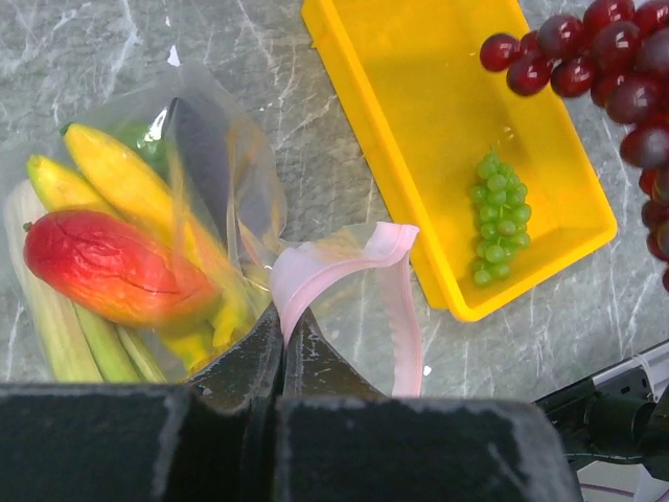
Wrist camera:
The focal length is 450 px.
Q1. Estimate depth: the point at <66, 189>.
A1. Estimated at 266 mm.

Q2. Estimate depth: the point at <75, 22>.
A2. Estimated at 379 mm.

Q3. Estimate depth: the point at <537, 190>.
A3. Estimated at 560 mm.

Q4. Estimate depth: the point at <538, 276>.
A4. Estimated at 456 mm.

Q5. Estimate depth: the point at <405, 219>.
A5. Estimated at 442 mm.

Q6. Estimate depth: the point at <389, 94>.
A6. Estimated at 497 mm.

